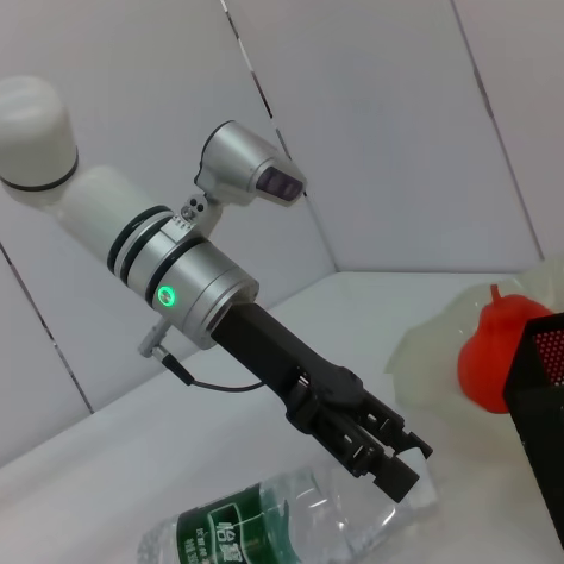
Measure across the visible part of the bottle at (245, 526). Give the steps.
Actual span: about 17.8 cm
Opposite edges: (140, 542), (434, 498)
Span in the image = sqrt((434 - 140)^2 + (542 - 498)^2) = 297 px
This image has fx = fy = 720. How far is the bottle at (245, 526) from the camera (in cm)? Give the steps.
Depth = focal length * actual span / span in the image = 720 * 17.8 / 297 = 43.2 cm
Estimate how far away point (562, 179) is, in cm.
65.0
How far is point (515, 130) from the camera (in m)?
0.669
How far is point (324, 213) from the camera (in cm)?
103.1
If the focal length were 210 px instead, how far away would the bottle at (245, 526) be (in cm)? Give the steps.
Depth = focal length * actual span / span in the image = 210 * 17.8 / 297 = 12.6 cm
